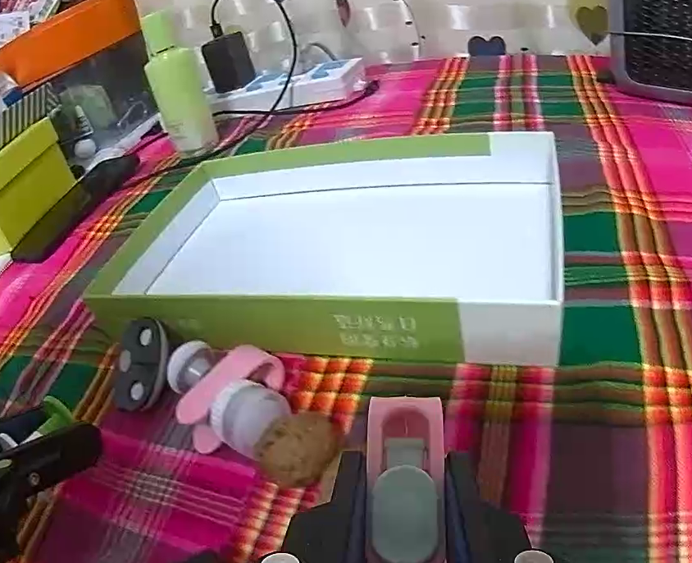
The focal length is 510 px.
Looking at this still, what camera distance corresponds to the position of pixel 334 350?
215mm

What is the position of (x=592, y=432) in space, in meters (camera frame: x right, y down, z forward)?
(0.086, 0.052, 0.156)

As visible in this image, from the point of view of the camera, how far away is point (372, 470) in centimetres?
10.9

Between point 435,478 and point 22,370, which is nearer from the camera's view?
point 435,478

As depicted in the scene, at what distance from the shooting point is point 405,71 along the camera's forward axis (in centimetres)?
53.5

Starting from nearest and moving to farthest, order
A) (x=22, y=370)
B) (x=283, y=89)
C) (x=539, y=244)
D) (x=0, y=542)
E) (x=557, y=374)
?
(x=0, y=542)
(x=557, y=374)
(x=539, y=244)
(x=22, y=370)
(x=283, y=89)

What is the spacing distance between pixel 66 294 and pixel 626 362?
1.192 ft

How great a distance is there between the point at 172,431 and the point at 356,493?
141mm

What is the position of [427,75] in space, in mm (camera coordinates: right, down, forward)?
(83, -227, 514)

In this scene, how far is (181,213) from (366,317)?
192 mm

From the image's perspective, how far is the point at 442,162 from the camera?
0.978 feet

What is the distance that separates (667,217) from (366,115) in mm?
281

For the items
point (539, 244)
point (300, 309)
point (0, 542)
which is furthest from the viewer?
point (539, 244)

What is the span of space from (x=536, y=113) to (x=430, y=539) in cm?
36.6

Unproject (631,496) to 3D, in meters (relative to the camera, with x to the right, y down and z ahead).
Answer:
(0.092, 0.068, 0.134)

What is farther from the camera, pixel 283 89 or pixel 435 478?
pixel 283 89

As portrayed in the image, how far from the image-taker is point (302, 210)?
325mm

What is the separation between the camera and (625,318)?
192 mm

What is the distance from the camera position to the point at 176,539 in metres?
0.166

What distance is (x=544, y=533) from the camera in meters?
0.135

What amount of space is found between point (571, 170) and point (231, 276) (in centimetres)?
21.8

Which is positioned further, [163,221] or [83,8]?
[83,8]

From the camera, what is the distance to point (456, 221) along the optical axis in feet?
0.898
